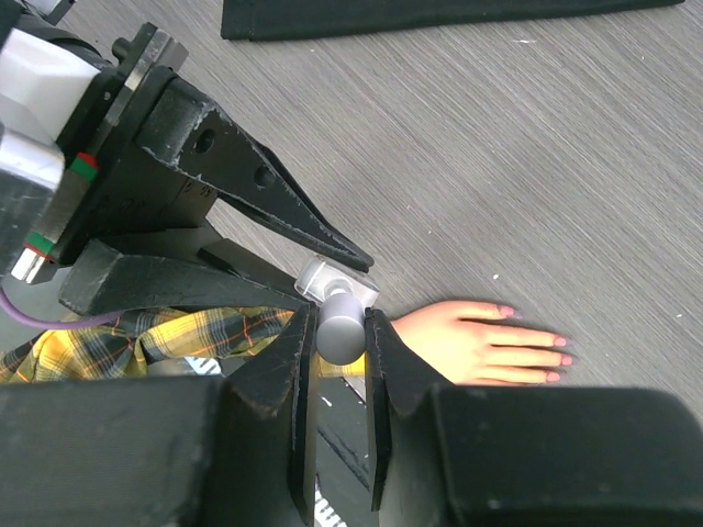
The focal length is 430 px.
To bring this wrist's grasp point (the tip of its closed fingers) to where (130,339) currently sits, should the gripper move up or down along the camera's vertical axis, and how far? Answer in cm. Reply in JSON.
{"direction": "down", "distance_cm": 6.2}

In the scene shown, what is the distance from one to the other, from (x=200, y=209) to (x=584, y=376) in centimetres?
39.7

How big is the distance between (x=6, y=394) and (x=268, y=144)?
0.469m

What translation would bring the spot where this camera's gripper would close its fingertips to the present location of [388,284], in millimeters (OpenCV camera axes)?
(40, 5, 303)

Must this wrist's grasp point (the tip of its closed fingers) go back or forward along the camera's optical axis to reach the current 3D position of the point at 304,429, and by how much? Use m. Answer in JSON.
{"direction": "back", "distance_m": 0.068}

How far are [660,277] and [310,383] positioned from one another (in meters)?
0.437

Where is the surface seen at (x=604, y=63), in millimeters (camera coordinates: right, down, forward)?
(245, -195, 414)

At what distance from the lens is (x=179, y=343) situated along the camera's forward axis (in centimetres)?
43.4

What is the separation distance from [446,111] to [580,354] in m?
0.277

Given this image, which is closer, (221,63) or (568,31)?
(568,31)

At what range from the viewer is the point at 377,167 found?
0.455 metres

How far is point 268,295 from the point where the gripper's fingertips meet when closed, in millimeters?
42

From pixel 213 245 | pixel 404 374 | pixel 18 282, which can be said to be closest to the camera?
pixel 404 374

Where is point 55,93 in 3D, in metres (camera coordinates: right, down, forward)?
(-0.071, -0.040, 0.101)

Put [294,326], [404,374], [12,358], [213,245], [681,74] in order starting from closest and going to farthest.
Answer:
[404,374], [294,326], [213,245], [681,74], [12,358]

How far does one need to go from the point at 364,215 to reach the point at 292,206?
0.296 metres

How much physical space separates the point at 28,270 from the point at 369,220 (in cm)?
35.8

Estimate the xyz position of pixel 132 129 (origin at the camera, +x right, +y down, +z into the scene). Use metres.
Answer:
(-0.058, -0.035, 0.111)

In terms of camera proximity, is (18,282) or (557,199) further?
(18,282)

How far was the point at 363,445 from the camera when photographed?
45.7 centimetres

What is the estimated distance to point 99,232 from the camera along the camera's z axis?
12.4cm

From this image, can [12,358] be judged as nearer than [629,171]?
No

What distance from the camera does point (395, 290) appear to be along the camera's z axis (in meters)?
0.451

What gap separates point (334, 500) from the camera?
18.17 inches

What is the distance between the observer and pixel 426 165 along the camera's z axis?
0.445 m

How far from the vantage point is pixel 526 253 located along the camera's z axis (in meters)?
0.428

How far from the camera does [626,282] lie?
0.411 meters
